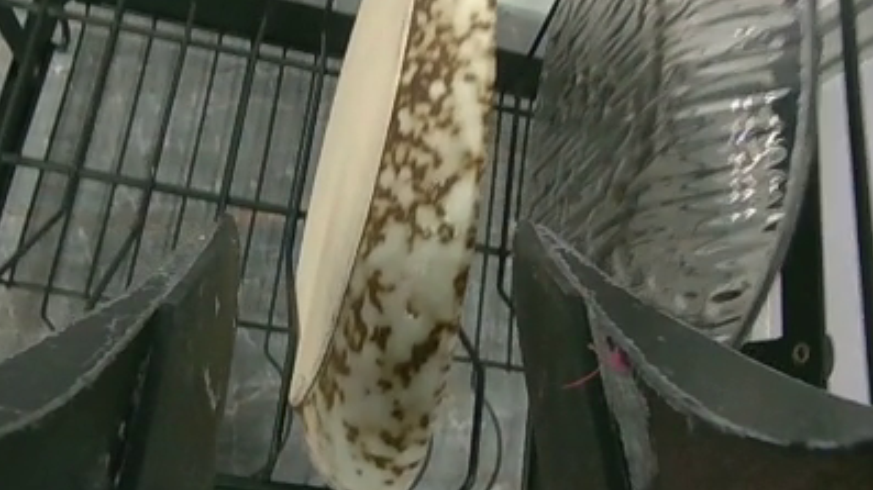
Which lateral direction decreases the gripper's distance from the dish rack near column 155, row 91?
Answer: left
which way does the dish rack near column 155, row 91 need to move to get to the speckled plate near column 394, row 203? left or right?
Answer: right
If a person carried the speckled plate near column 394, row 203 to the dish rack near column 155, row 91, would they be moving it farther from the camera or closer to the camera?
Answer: farther
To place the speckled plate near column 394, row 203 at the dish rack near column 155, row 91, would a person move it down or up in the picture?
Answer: up
